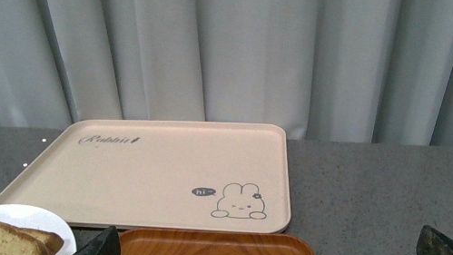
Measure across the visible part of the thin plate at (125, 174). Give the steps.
Physical span ≈ 38.3 cm
Edge pixels: (24, 170), (287, 179)
Apparent span = √((287 - 24)² + (179 - 170)²) = 263 px
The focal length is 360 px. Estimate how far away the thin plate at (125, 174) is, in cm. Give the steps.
Distance = focal length × physical span / apparent span = 360 × 38.3 / 263 = 52.4 cm
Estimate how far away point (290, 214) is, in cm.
43.9
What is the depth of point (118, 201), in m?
0.480
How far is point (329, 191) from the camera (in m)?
0.495
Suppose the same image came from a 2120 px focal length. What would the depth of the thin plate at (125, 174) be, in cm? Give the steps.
Distance = focal length × physical span / apparent span = 2120 × 38.3 / 263 = 308.7 cm
